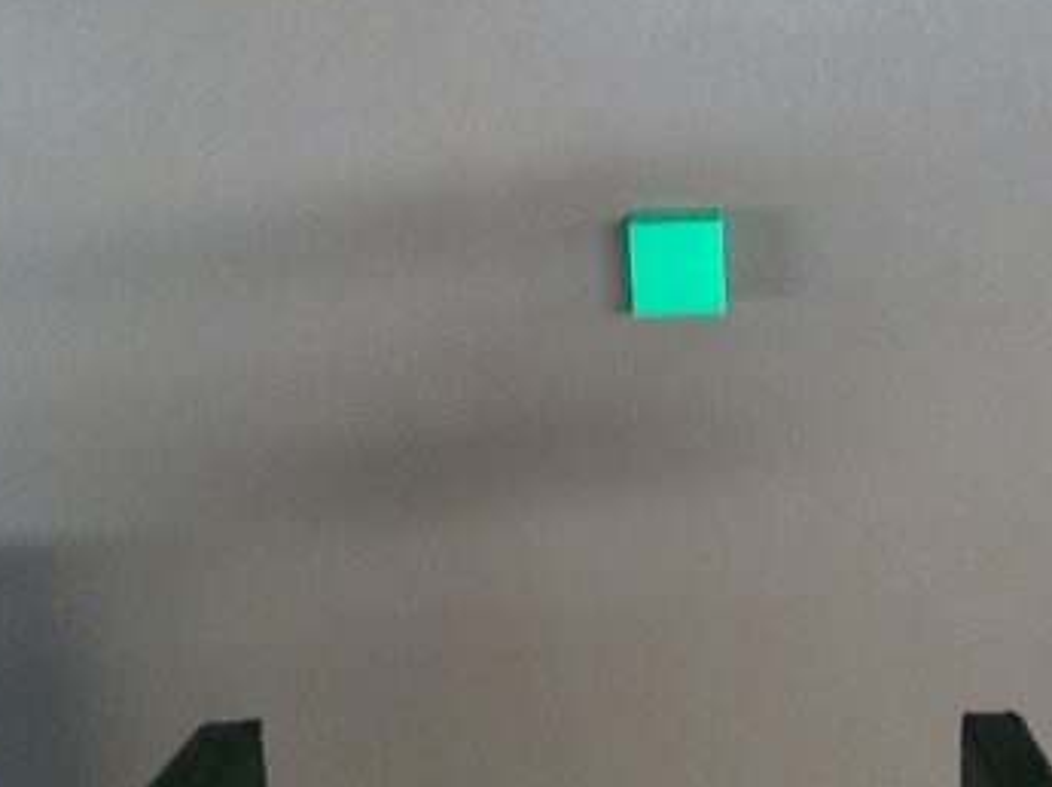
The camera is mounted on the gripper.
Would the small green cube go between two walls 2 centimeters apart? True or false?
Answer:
False
